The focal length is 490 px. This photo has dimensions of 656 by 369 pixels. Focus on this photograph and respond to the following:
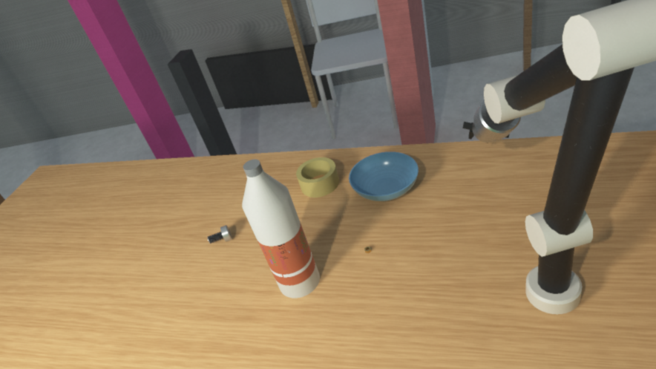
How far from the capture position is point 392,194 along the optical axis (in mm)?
1102

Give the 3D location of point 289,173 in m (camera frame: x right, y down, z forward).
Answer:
(-0.105, -0.030, 1.335)

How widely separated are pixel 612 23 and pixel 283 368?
2.382 feet

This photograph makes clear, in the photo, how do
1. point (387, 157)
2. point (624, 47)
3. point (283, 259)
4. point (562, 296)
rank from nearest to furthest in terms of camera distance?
point (624, 47)
point (562, 296)
point (283, 259)
point (387, 157)

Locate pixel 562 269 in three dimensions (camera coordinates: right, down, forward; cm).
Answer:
(37.6, 13.6, 79.2)

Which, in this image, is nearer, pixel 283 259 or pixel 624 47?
pixel 624 47

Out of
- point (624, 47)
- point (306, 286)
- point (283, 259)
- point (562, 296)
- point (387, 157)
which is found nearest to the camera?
point (624, 47)

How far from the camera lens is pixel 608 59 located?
0.48 m

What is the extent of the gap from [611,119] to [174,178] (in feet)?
3.87

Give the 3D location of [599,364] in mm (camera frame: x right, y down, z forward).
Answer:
(418, 278, 761)

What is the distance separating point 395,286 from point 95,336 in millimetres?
641

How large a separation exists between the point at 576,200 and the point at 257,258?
68.0cm

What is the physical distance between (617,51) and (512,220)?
59.6 cm

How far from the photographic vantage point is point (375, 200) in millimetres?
1133

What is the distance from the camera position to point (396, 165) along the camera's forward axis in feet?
4.01

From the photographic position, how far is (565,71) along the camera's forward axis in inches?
22.57

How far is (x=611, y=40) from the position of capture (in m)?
0.47

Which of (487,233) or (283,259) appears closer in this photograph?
(283,259)

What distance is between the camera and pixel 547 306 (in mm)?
832

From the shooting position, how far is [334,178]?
1.22 metres

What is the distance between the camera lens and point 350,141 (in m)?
2.94

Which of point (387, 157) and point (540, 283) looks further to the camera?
point (387, 157)

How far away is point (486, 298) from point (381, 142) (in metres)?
2.01
